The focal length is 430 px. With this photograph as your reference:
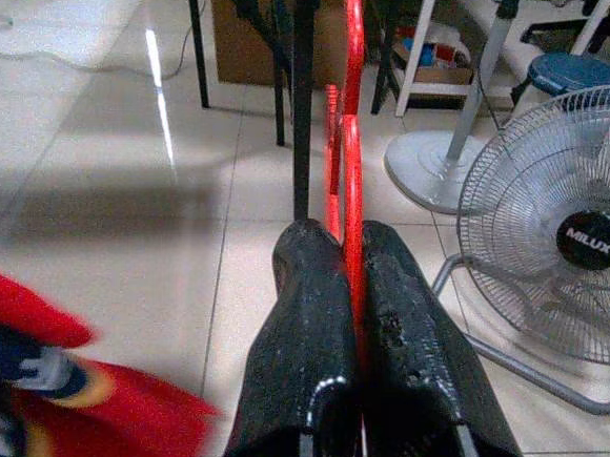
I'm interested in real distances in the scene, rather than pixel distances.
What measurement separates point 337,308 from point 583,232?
2.169 feet

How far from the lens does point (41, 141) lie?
1.135 m

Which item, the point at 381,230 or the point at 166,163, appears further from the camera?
the point at 166,163

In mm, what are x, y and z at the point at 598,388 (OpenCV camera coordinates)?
(538, 292, 775)

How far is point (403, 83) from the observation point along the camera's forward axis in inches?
48.26

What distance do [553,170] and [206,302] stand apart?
0.659 meters

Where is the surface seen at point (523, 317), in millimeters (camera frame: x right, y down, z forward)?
(404, 165, 783)

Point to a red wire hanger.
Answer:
[350,125]

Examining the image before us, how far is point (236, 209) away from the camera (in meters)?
1.020

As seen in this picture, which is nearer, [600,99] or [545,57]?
[600,99]

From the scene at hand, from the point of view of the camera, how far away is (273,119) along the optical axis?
1.274m

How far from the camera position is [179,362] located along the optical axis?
0.779m

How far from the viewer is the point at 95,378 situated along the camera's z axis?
415mm

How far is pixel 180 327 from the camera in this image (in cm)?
82.4

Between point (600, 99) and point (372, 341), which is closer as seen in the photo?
point (372, 341)

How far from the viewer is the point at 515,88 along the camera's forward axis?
1.136 meters

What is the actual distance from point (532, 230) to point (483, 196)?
97mm

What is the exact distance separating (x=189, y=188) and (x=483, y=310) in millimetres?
726
